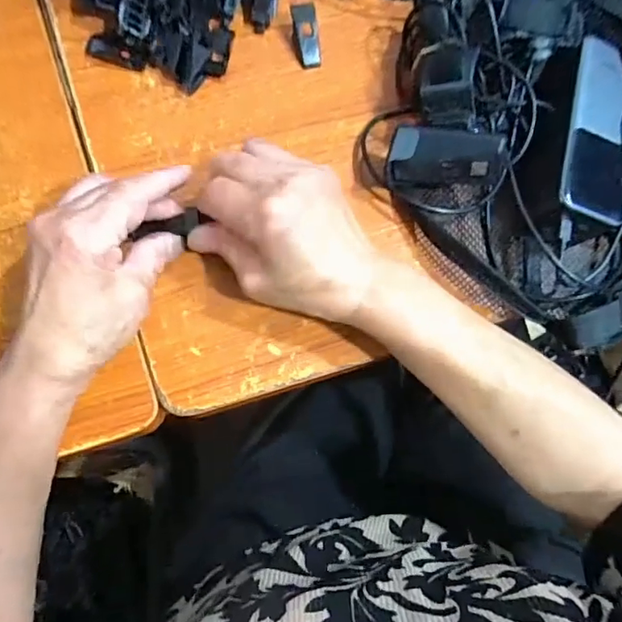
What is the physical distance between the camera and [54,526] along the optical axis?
717 millimetres

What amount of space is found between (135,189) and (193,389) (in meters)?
0.127

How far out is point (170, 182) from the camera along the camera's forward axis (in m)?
0.331

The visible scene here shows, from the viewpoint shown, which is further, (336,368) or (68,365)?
(336,368)

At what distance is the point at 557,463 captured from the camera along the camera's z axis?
0.299 metres

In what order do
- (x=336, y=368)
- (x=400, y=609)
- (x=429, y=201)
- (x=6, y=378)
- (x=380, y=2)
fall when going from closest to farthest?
(x=400, y=609)
(x=6, y=378)
(x=336, y=368)
(x=429, y=201)
(x=380, y=2)

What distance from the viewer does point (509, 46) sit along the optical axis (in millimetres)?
385

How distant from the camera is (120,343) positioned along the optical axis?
12.21 inches

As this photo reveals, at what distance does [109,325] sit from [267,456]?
19.7 cm

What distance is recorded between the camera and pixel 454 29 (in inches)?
15.21

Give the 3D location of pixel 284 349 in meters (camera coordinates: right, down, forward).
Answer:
(-0.018, 0.028, 0.358)

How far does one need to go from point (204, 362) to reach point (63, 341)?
9.0 cm

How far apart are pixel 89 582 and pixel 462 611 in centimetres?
65.5

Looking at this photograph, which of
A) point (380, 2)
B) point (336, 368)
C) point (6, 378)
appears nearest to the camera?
point (6, 378)

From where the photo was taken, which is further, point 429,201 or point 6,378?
point 429,201

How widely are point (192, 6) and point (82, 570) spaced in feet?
2.308

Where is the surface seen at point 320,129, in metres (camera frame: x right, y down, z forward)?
(0.007, -0.130, 0.408)

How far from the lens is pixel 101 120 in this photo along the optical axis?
1.297 feet

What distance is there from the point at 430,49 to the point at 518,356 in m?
0.218

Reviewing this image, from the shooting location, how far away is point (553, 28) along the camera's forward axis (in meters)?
0.377

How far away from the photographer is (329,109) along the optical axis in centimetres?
41.5

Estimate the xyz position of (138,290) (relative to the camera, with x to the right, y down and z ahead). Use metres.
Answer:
(-0.102, -0.010, 0.317)
